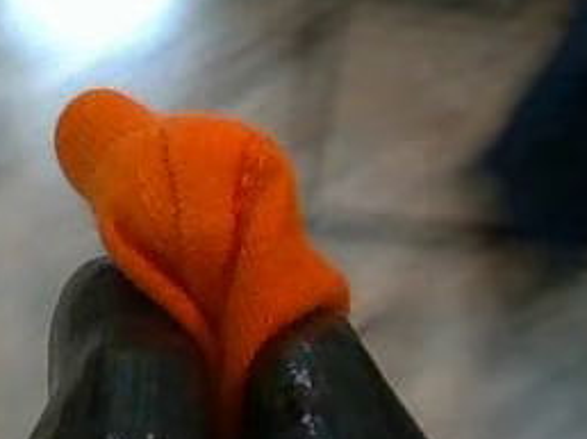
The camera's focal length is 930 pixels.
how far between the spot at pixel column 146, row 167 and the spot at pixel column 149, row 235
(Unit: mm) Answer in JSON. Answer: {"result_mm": 6}
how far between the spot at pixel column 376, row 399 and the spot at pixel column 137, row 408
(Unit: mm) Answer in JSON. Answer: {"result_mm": 18}
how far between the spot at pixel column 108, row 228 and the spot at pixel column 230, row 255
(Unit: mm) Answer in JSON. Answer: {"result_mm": 12}
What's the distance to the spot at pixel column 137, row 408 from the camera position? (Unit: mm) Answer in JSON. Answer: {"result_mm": 65}
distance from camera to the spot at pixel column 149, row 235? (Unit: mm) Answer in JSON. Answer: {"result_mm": 78}
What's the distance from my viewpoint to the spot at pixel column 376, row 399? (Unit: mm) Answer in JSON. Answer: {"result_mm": 70}
